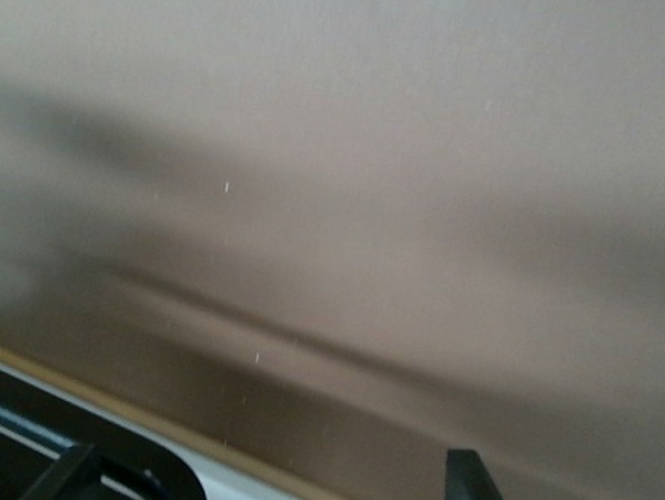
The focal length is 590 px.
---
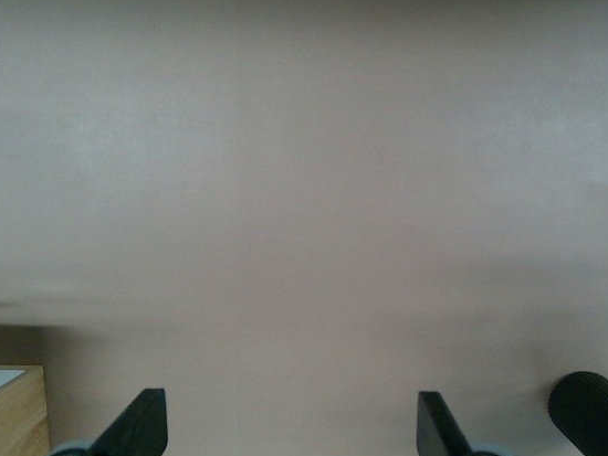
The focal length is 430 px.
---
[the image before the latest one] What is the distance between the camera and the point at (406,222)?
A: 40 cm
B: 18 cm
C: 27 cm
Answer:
C
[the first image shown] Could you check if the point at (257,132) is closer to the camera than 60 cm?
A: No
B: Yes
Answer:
B
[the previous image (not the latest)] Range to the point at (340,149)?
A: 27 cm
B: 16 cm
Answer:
A
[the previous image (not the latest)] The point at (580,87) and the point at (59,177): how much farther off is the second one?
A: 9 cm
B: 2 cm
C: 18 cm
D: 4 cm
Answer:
A
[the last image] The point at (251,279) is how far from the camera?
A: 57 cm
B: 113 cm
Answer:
A
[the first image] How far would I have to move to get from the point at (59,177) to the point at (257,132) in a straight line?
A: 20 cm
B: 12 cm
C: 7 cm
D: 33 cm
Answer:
B
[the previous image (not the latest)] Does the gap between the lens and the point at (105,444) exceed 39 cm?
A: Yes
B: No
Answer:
B
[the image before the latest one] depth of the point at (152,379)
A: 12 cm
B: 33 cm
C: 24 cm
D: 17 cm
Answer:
B
